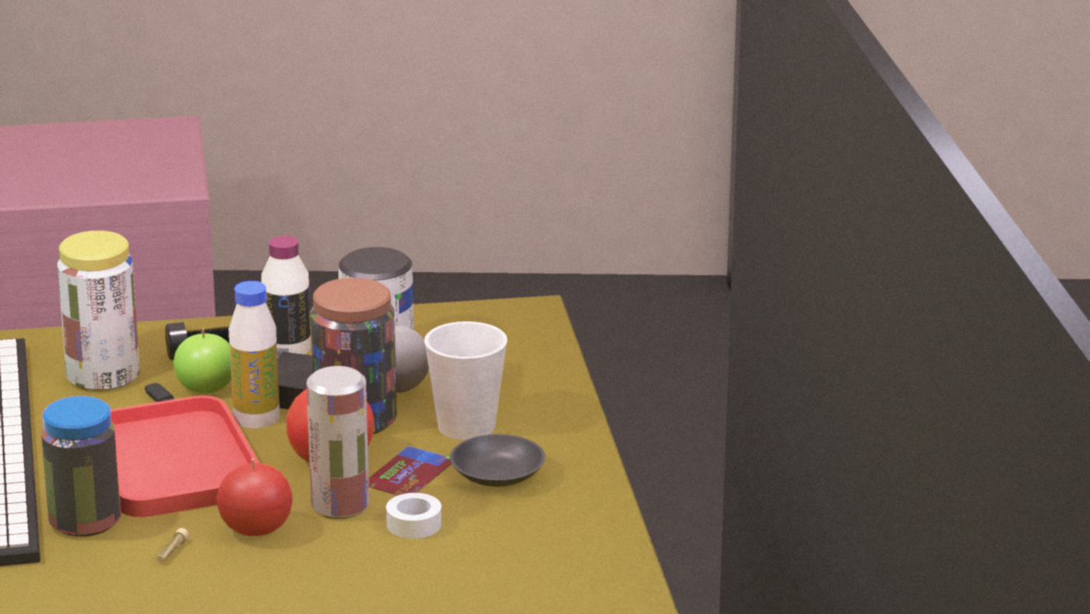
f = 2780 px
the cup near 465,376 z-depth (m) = 2.64
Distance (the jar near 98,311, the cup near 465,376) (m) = 0.38
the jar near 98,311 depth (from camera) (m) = 2.73
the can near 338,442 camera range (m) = 2.51
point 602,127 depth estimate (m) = 5.09
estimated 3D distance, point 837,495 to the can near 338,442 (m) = 0.47
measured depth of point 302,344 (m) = 2.84
